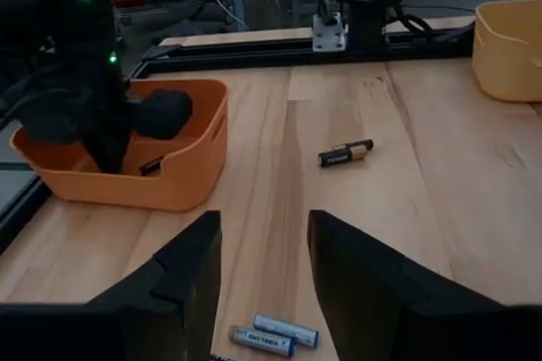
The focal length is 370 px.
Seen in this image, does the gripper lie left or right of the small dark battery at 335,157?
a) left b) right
a
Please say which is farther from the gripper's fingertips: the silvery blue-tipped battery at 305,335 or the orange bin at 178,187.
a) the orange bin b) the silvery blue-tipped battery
a
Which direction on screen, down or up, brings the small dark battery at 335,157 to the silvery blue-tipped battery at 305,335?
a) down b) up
a
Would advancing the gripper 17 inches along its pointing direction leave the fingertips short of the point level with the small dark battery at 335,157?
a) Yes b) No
b
